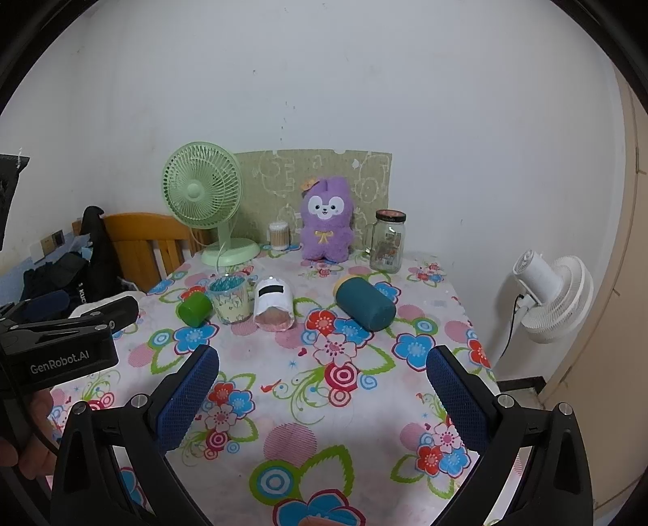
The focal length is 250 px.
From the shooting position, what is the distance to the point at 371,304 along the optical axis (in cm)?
39.4

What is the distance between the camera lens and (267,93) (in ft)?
1.802

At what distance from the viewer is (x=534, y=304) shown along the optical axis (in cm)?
53.7

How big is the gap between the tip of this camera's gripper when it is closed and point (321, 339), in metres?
0.265

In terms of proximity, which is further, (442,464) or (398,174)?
(398,174)

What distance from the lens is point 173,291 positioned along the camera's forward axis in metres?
0.513

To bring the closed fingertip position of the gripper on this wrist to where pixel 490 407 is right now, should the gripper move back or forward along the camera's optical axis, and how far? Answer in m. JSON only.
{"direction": "back", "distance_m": 0.068}

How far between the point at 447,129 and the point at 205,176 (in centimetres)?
63.0

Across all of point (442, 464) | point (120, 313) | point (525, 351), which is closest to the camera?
point (120, 313)

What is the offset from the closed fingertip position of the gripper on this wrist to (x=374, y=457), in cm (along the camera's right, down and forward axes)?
(5.5, 16.0, 8.3)

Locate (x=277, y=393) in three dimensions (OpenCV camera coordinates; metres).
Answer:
(-0.058, 0.152, 0.295)

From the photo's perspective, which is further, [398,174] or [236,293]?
[398,174]

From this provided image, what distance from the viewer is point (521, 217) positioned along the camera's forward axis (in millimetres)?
593

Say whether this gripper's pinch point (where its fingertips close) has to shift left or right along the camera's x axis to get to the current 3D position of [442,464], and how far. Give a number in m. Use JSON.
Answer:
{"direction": "right", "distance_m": 0.131}

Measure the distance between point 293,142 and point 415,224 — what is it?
41.4 cm

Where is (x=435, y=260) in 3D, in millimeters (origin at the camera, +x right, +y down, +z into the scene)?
(326, -46, 666)

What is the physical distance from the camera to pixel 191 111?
1.912ft

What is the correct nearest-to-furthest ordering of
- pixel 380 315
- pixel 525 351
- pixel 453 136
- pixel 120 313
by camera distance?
1. pixel 120 313
2. pixel 380 315
3. pixel 453 136
4. pixel 525 351

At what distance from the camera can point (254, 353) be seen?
1.173 ft

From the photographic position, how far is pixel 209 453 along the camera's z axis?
206 millimetres

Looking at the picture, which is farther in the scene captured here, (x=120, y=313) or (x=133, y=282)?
(x=133, y=282)

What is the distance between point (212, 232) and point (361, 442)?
2.477 feet

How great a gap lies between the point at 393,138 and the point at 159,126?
76.7cm

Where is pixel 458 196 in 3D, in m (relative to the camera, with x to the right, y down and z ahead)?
(0.389, -0.229, 0.612)

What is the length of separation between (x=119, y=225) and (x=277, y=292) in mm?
894

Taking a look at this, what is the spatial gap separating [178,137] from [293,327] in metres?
0.720

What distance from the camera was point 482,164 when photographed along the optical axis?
554mm
